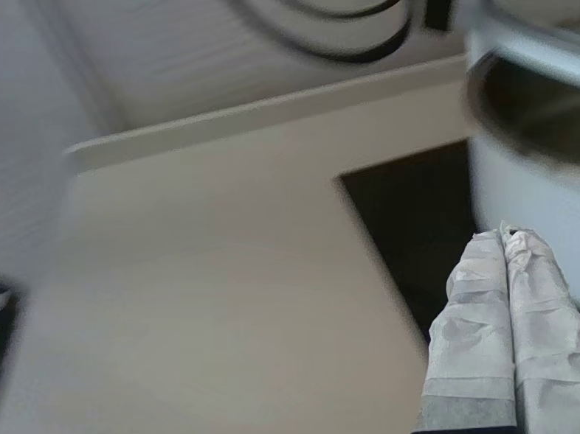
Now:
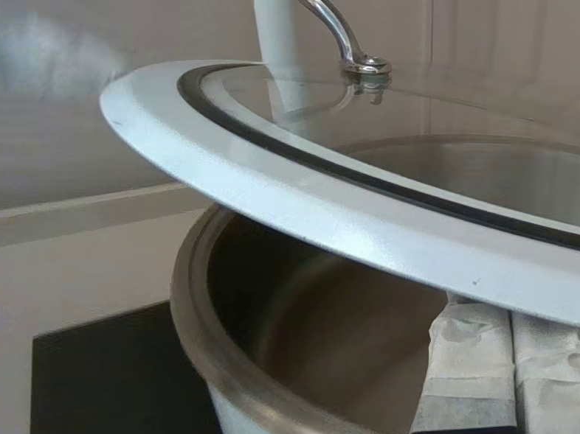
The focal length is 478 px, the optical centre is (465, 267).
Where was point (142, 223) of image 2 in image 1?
[366, 102]
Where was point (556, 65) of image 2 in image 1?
out of view
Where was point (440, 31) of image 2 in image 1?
out of view
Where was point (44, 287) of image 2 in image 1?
[323, 145]
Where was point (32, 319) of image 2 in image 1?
[326, 164]
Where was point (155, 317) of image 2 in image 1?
[402, 163]
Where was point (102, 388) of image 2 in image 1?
[387, 203]
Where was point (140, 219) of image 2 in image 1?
[364, 98]
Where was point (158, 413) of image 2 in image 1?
[428, 217]
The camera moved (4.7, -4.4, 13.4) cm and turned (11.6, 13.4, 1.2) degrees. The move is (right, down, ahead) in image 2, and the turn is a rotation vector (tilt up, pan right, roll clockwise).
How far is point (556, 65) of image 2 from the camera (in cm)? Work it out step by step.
Match in image 1: out of view, so can't triangulate
Estimated depth ≈ 48.0 cm
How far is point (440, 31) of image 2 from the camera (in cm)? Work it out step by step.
Match in image 1: out of view, so can't triangulate
Estimated depth ≈ 63.2 cm
